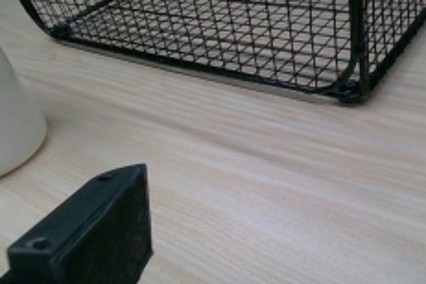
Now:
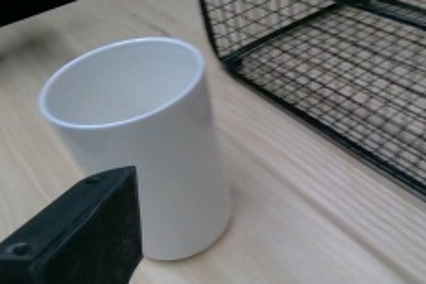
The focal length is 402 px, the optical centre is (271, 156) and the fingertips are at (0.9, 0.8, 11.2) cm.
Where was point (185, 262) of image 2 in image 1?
out of view
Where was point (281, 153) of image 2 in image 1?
[100, 83]
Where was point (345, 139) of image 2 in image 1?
[168, 58]
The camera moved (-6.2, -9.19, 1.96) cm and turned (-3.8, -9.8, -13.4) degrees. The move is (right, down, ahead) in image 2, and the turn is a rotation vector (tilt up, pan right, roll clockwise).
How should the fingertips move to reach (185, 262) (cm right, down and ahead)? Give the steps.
Same point in image 1: out of view, so can't triangulate
Depth ~ 22.5 cm
Right of the camera = (x - centre x) * depth / focal length = (185 - 271) * 22.5 / 402 = -4.8 cm
Down from the camera = (y - centre y) * depth / focal length = (262 - 156) * 22.5 / 402 = 5.9 cm
Offset = (right, down, depth) - fingertips = (-4.8, 5.9, 22.5) - (0.9, 0.8, 11.2) = (-5.7, 5.1, 11.3) cm
Is that point where the fingertips would close? no
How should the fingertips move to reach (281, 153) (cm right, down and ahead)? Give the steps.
Same point in image 1: (100, 83)
Lens distortion: small
Corrected for the turn = (100, 83) rotated by (3.8, 9.8, 13.4) degrees = (197, 31)
Disparity in y = 31 - 153 = -122 px
Pixels from centre = 31 - 156 = -125 px
Depth = (focal length * move down - pixels from centre * move ahead) / disparity = (402 * (-9.19) - (-125) * 1.96) / (-122) = (-3694.38 - (-245)) / (-122) = -3449.38 / (-122) = 28.3 cm
Right of the camera = (x - centre x) * depth / focal length = (281 - 271) * 28.3 / 402 = 0.7 cm
Down from the camera = (y - centre y) * depth / focal length = (153 - 156) * 28.3 / 402 = -0.2 cm
Offset = (right, down, depth) - fingertips = (0.7, -0.2, 28.3) - (0.9, 0.8, 11.2) = (-0.2, -1.0, 17.1) cm
Is that point where the fingertips would close? no
